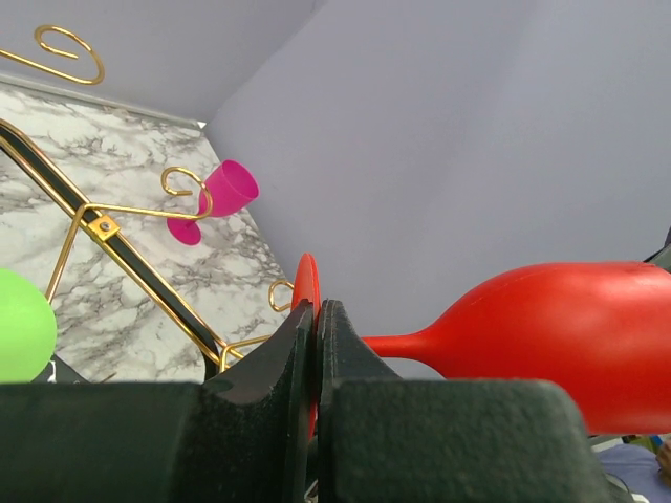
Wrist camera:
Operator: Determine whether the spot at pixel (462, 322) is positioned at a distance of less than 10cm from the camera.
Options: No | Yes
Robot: No
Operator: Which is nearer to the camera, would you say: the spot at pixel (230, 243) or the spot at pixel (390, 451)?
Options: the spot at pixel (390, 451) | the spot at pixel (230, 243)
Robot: the spot at pixel (390, 451)
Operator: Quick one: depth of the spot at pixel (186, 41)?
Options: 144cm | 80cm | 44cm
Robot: 80cm
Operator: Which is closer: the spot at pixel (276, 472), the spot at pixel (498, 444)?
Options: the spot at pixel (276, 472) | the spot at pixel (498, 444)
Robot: the spot at pixel (498, 444)
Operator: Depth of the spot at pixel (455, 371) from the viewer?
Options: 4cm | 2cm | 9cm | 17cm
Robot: 17cm
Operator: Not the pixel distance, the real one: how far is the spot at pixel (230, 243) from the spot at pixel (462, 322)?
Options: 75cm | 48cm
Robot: 75cm
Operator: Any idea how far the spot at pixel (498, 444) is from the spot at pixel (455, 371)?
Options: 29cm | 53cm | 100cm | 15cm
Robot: 15cm
